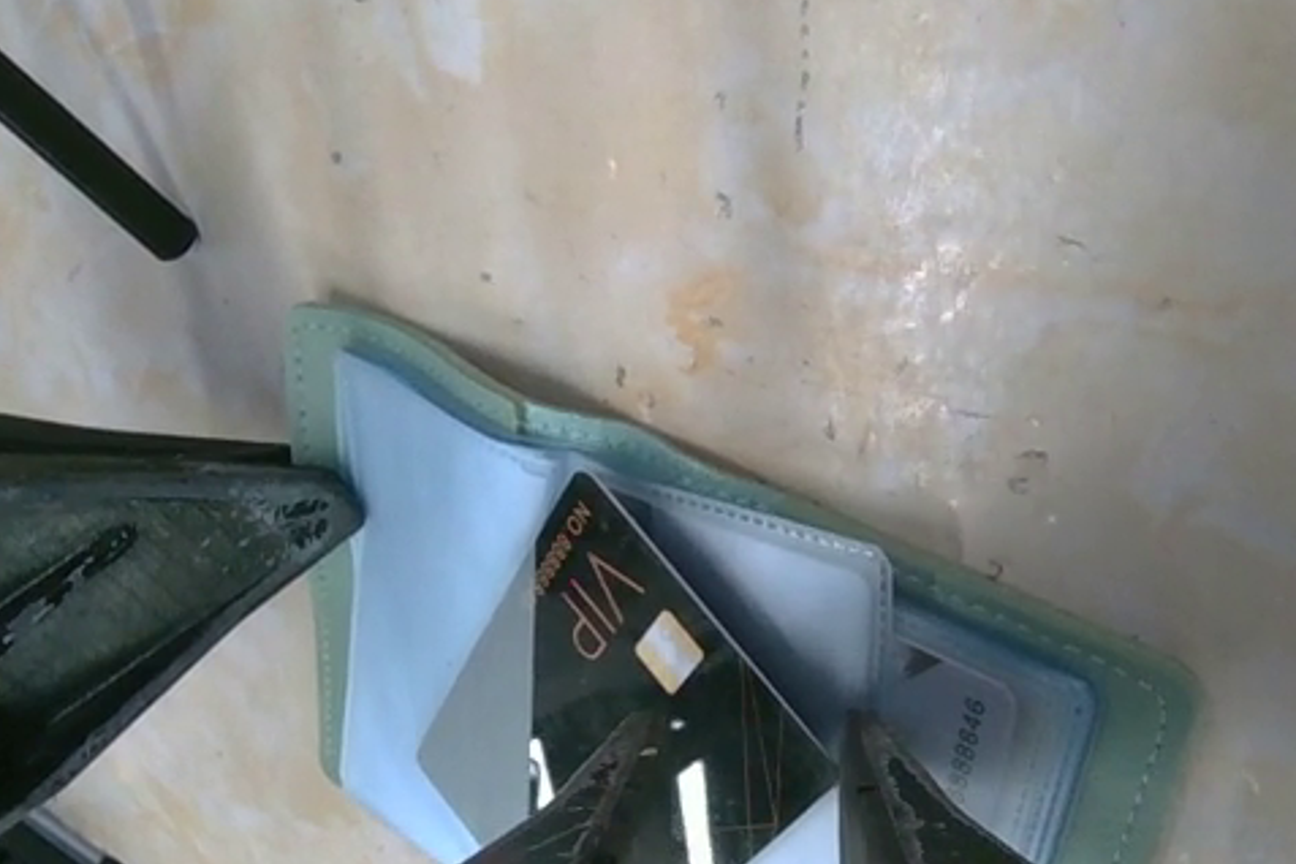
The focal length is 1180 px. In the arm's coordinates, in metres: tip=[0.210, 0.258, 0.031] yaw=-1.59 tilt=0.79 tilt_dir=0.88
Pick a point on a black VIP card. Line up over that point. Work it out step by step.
Black VIP card: pixel (637, 653)
Going straight down, the gripper lands at: (781, 717)
Offset right in the image ~ -0.025 m
Offset up in the image ~ 0.002 m
Image right, in the arm's axes = (cos(yaw), sin(yaw)) = (cos(-1.59), sin(-1.59)) = (-0.019, -1.000)
Image up, in the arm's axes = (-sin(yaw), cos(yaw)) = (1.000, -0.019)
Move = offset right * image right + offset up * image up = -0.025 * (-0.019, -1.000) + 0.002 * (1.000, -0.019) = (0.002, 0.025) m
Target = tip + move = (0.210, 0.258) + (0.002, 0.025) = (0.212, 0.283) m
Length of the move = sqrt(0.002**2 + 0.025**2) = 0.025 m
Already lined up (within 0.02 m)? 0.025 >= 0.02, so no
